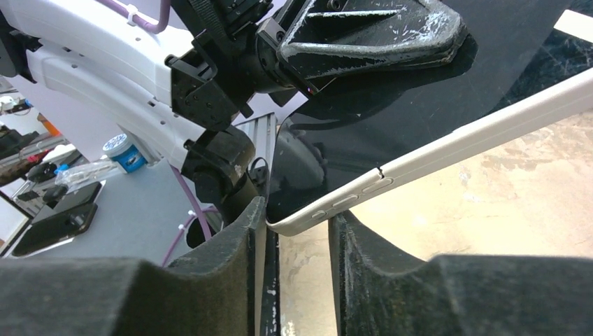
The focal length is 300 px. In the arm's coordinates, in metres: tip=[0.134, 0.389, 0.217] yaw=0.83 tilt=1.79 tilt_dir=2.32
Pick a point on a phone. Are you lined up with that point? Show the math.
Phone: at (375, 133)
Going straight down, the gripper lands at: (298, 203)
Error right in the picture ~ 0.042 m
Error up in the picture ~ -0.012 m, after correcting for the viewing angle (in raw pixels, the point is above the landing spot)
Picture right, in the arm's axes = (cos(yaw), sin(yaw)) = (cos(0.83), sin(0.83)) = (0.675, 0.738)
Picture up, in the arm's axes = (-sin(yaw), cos(yaw)) = (-0.738, 0.675)
Move = error right * picture right + error up * picture up = 0.042 * (0.675, 0.738) + (-0.012) * (-0.738, 0.675) = (0.037, 0.023) m
Target = tip + move = (0.134, 0.389) + (0.037, 0.023) = (0.171, 0.412) m
Length of the move = sqrt(0.037**2 + 0.023**2) = 0.044 m
Lined up (within 0.02 m)? 0.044 >= 0.02, so no
